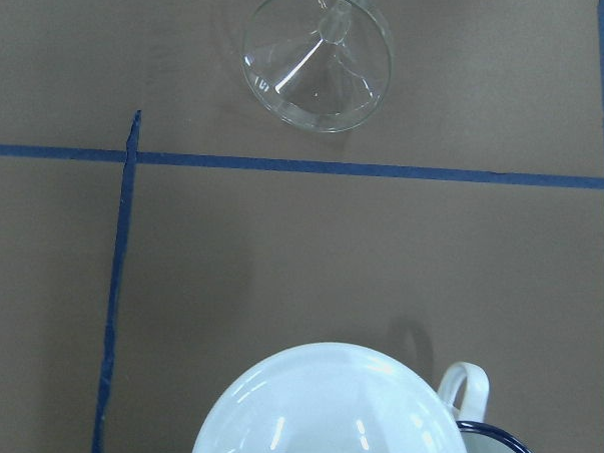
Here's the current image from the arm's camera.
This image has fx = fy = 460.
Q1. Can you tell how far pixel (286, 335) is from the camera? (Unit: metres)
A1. Approx. 0.368 metres.

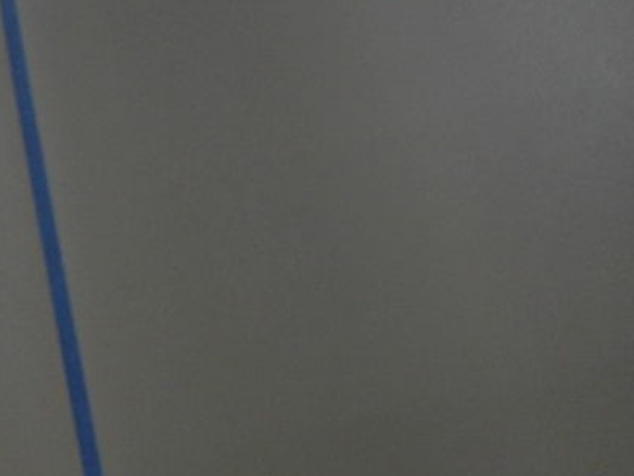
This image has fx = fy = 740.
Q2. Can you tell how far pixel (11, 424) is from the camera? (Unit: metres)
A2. Approx. 0.381 metres.

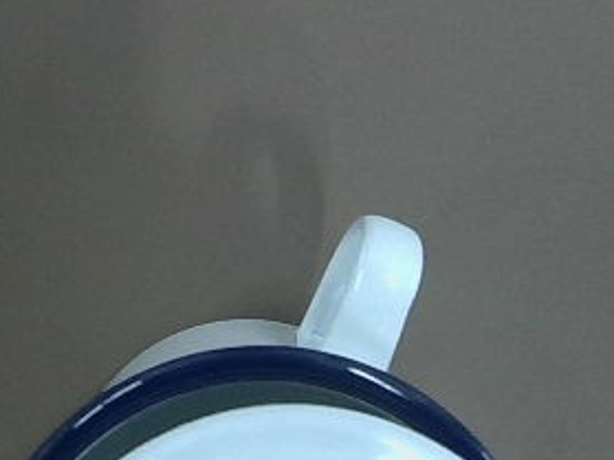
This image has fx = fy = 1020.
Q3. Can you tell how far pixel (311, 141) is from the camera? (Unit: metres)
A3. Approx. 0.293 metres.

